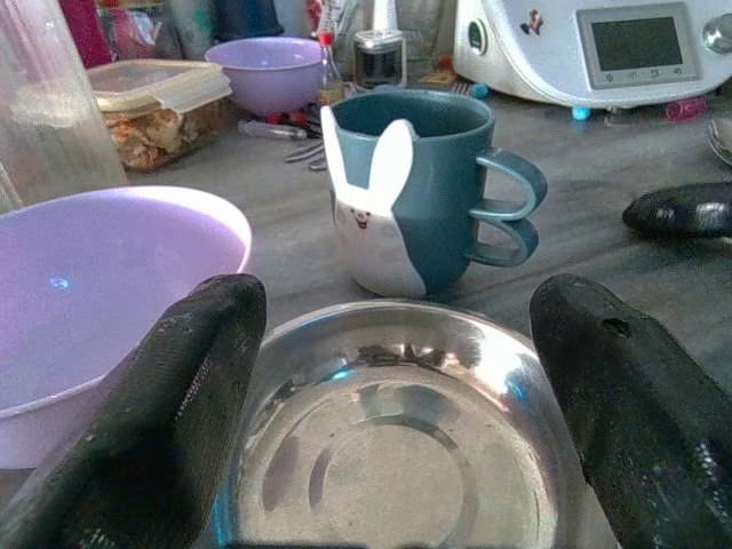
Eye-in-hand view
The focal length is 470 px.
- Which has the lower depth value, the shallow round steel dish @ column 389, row 446 or the point at column 41, row 60? Use a full sentence.
- The nearer to the camera, of the shallow round steel dish @ column 389, row 446 and the point at column 41, row 60, is the shallow round steel dish @ column 389, row 446.
- Range to the point at column 563, row 197? (in mm) Use a full sentence.
- The picture puts the point at column 563, row 197 at a depth of 336 millimeters.
- camera distance: the point at column 42, row 335 less than the point at column 280, row 54?
- yep
- Checking: how far is the point at column 673, row 212 from my camera right now? (in mm) Use a full sentence.
- From the lens, the point at column 673, row 212 is about 267 millimeters away.
- Tell me the distance between the camera and the point at column 495, row 326. (in mm) Use a full sentence.
- From the viewpoint of this photo, the point at column 495, row 326 is 190 millimeters away.
- Estimate the distance from the camera to the point at column 405, row 392. (in mm) Use a full sentence.
- The camera sees the point at column 405, row 392 at a depth of 194 millimeters.
- Estimate how far the point at column 280, row 54 lies from the point at column 673, row 212 in the physical scene. (in mm) Use a full sentence.
- Taking depth into account, the point at column 673, row 212 and the point at column 280, row 54 are 456 millimeters apart.
